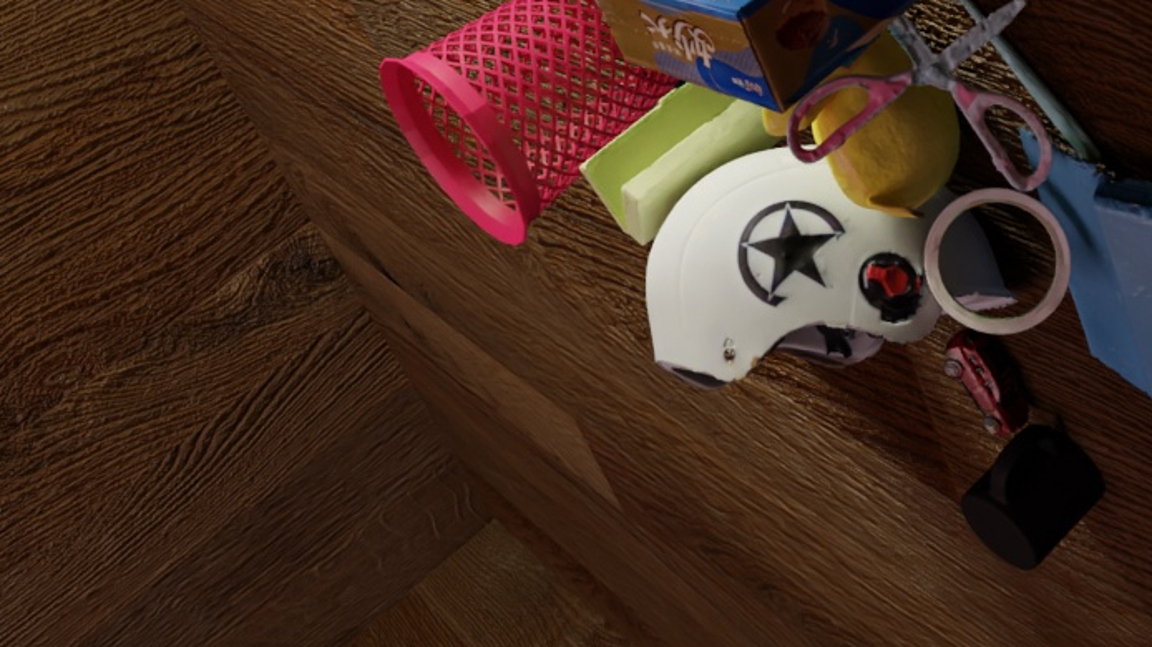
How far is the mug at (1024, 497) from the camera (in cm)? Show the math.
Edges: (1077, 443), (984, 544)
Real size ≈ 11.0 cm
Apparent size = √((1077 - 984)² + (544 - 443)²) = 137 px
Focal length ≈ 1520 px
Distance = focal length · real size / apparent size = 1520 · 11.0 / 137 = 122.0 cm
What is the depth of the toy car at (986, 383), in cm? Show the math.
Edges: (955, 333), (1023, 428)
Real size ≈ 9.3 cm
Apparent size = √((1023 - 955)² + (428 - 333)²) = 117 px
Distance = focal length · real size / apparent size = 1520 · 9.3 / 117 = 120.8 cm
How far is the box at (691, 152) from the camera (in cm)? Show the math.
Edges: (616, 223), (762, 109)
Real size ≈ 14.2 cm
Apparent size = √((762 - 616)² + (223 - 109)²) = 185 px
Distance = focal length · real size / apparent size = 1520 · 14.2 / 185 = 116.7 cm
